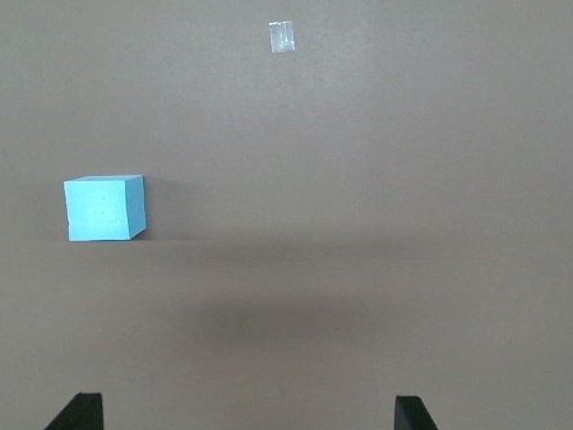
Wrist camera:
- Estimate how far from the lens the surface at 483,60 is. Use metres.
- 0.504 m
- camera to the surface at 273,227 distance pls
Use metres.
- 0.541 m
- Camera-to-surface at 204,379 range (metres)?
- 0.579 m
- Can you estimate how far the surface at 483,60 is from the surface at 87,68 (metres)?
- 0.405 m
